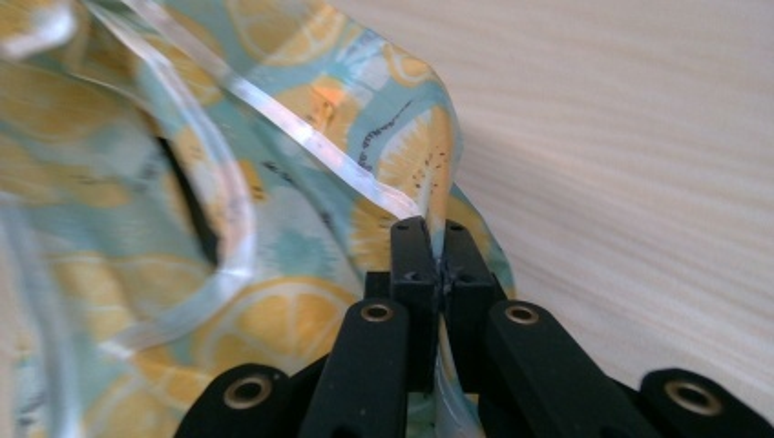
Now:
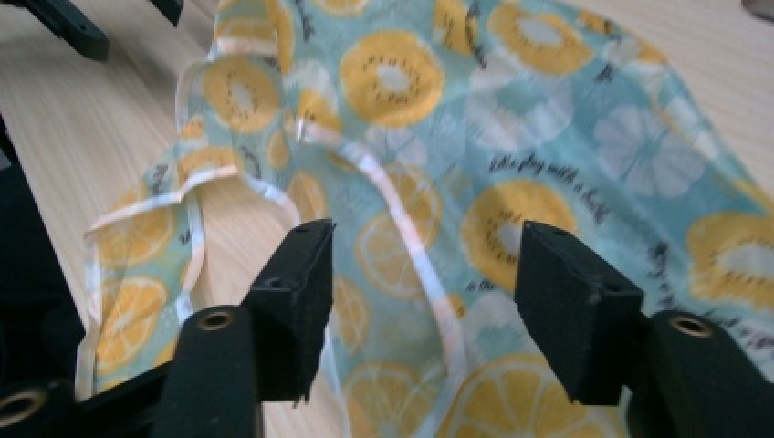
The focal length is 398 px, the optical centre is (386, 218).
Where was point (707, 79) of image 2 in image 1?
[479, 36]
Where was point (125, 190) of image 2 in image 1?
out of view
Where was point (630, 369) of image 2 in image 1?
on the gripper
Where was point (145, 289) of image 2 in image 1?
out of view
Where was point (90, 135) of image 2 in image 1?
out of view
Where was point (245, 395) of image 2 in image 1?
on the gripper
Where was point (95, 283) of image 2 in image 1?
out of view
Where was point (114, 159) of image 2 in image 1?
out of view
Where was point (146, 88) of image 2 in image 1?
out of view
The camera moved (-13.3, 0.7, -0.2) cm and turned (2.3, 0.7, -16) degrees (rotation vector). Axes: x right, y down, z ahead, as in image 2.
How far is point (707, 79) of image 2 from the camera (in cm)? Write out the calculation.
In image 1: (479, 36)
Lens distortion: small
Without the rotation = (479, 36) rotated by (-2.3, -0.7, 16) degrees = (516, 87)
Shift in x = 516 - 707 = -191 px
Pixels from centre = 516 - 386 = 130 px
Depth = (focal length * move right - pixels from centre * move ahead) / shift = (398 * (-13.3) - 130 * (-0.2)) / (-191) = (-5293.4 - (-26)) / (-191) = -5267.4 / (-191) = 27.6 cm
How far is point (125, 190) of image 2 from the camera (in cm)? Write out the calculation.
In image 1: out of view, so can't triangulate
Estimated depth ≈ 25.3 cm
